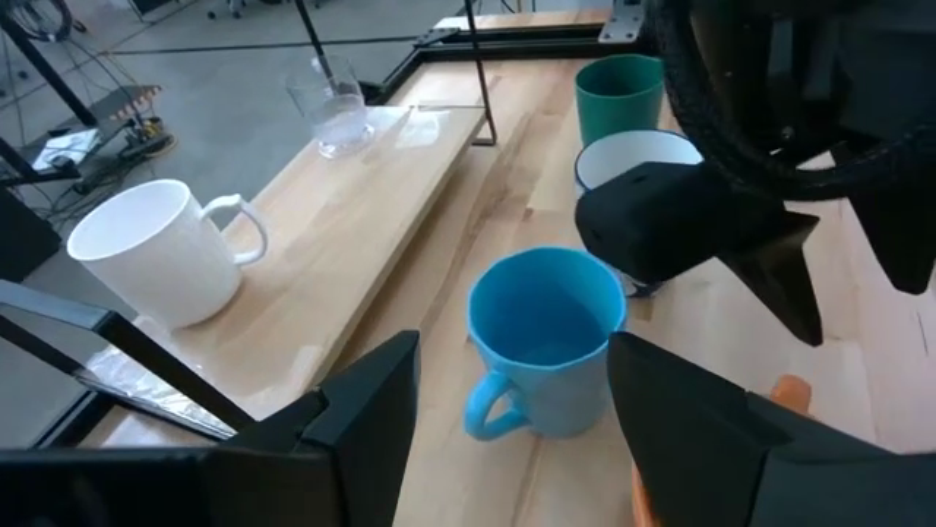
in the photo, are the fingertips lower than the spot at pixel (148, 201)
Yes.

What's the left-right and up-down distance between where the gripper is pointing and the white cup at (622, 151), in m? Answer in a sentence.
To center the white cup at (622, 151) on the tool axis, the gripper moves 0.098 metres to the right and 0.018 metres up.

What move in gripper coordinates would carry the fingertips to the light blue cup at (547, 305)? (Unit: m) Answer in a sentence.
Measured from the fingertips in the tool frame, the light blue cup at (547, 305) lies 0.040 metres to the right, 0.076 metres down and 0.193 metres forward.

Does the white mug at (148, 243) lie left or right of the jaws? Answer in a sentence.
The lateral correction needed for the white mug at (148, 243) is to the left.

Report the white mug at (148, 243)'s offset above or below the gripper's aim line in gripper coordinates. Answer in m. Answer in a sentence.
In gripper coordinates, the vertical correction needed to align with the white mug at (148, 243) is 0.036 metres down.

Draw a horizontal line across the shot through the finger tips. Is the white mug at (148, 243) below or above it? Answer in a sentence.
The white mug at (148, 243) appears above the finger tips in the shot.

